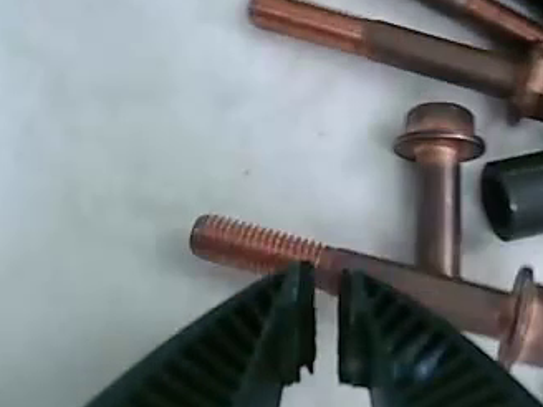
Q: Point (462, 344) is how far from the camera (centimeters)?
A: It's about 11 centimeters away.
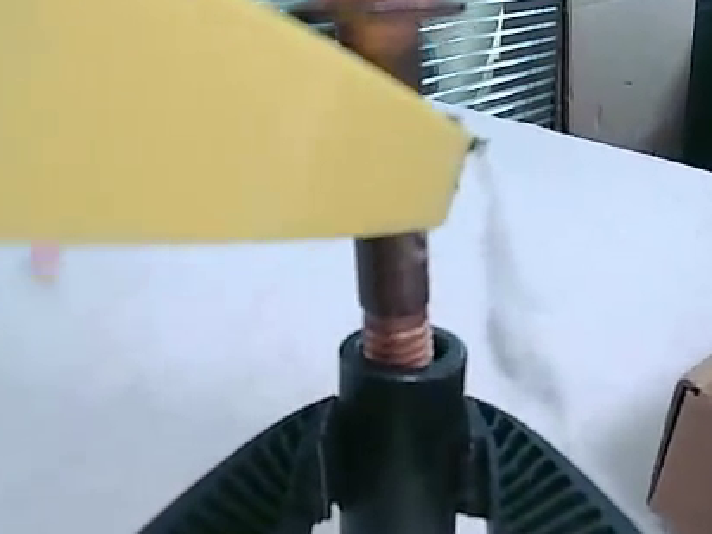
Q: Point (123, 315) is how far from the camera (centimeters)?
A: It's about 33 centimeters away.
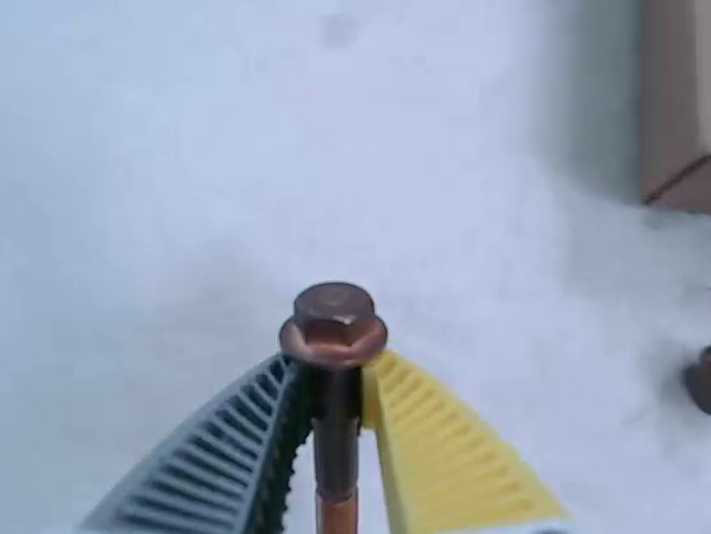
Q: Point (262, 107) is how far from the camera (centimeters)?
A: It's about 21 centimeters away.
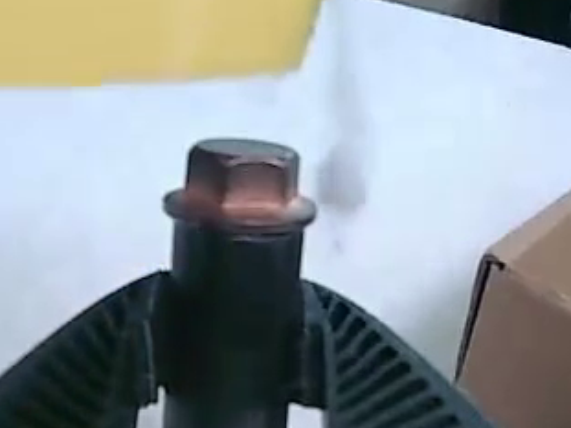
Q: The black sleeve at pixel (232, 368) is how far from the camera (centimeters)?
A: It's about 12 centimeters away.
